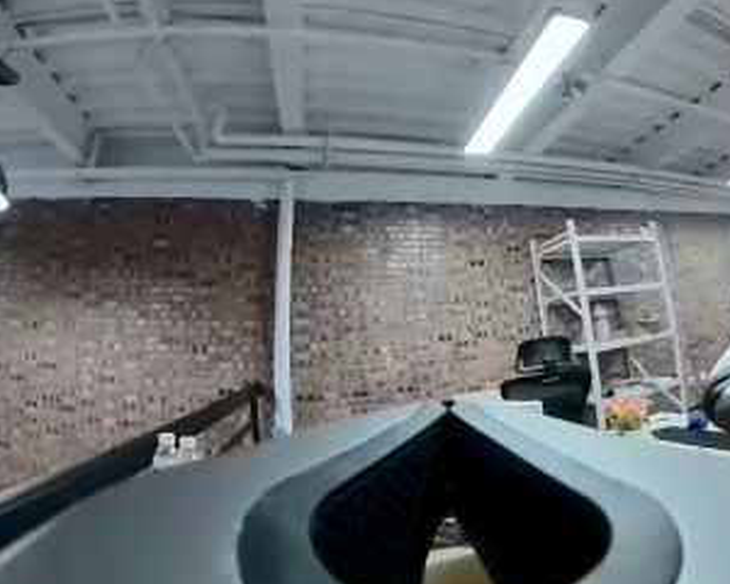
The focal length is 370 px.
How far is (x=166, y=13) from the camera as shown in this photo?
5.157 ft

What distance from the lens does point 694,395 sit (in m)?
3.005

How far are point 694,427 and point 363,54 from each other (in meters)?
2.588

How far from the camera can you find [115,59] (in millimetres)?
1972

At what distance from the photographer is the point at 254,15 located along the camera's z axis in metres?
1.719

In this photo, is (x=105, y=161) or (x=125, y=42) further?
(x=105, y=161)

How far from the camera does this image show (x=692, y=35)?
1.450 m

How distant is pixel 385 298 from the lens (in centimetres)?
286.8

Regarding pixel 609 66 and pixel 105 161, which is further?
pixel 105 161

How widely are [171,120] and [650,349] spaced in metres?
4.565

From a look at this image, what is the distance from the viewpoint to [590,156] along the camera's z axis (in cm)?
324.0

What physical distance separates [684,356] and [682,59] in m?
3.072

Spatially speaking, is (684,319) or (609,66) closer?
(609,66)

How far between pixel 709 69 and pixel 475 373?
10.283 feet

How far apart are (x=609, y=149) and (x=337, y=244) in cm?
299.2

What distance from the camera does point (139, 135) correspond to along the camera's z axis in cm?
286.1

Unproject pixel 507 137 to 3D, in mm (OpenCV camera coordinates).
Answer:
(1205, -1325, 2806)

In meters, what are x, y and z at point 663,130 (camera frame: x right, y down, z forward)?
(2.853, -1.499, 2.574)

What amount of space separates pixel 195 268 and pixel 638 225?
4.303 meters

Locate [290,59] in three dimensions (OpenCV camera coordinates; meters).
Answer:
(-0.474, -1.295, 1.857)

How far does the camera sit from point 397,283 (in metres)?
2.896
